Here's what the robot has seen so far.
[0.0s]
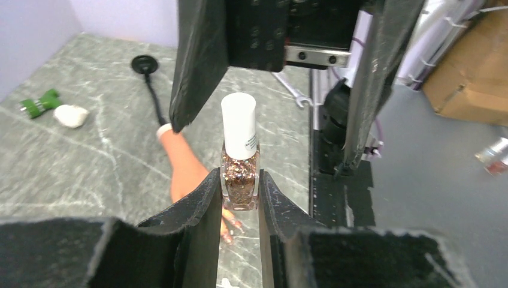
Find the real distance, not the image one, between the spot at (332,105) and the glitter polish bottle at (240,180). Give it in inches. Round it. 16 inches
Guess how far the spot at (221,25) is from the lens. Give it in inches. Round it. 6 inches
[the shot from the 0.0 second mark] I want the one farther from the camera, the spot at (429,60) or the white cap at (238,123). the spot at (429,60)
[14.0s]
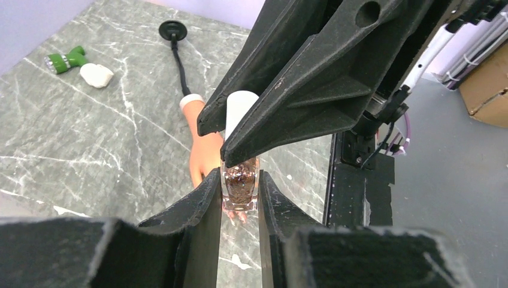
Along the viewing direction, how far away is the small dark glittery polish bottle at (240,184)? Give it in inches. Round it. 5 inches
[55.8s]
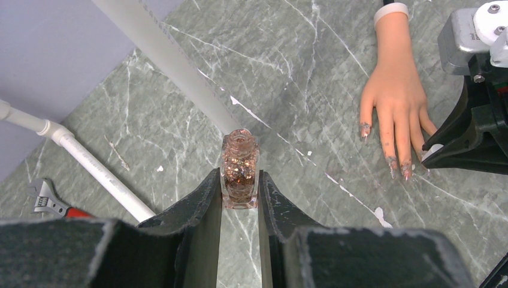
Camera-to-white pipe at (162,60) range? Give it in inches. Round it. 8 inches
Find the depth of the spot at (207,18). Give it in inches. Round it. 21 inches
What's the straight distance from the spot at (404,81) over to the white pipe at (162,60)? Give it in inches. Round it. 13 inches
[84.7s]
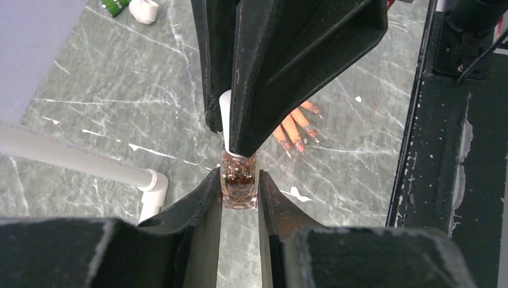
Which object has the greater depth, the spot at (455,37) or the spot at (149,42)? the spot at (149,42)
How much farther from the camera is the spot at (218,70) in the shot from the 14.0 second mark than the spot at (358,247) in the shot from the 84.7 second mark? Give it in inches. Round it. 23 inches
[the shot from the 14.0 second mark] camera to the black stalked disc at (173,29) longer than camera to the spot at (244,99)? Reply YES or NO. YES
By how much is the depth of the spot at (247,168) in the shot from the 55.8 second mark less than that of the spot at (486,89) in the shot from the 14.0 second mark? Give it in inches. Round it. 19 inches
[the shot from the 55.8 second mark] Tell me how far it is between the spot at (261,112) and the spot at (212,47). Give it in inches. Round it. 7 inches
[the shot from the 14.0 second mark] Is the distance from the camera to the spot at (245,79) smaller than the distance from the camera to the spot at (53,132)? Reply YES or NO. YES
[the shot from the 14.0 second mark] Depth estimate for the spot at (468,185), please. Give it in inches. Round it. 21 inches
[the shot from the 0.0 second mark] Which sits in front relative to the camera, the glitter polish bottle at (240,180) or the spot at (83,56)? the glitter polish bottle at (240,180)
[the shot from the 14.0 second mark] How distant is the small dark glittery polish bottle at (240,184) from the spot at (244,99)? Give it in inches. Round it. 2 inches
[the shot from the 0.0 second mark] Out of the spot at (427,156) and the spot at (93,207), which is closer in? the spot at (93,207)
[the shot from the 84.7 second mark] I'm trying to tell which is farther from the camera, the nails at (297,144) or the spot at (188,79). the spot at (188,79)
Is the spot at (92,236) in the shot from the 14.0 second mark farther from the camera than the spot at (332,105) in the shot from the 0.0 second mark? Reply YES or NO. NO
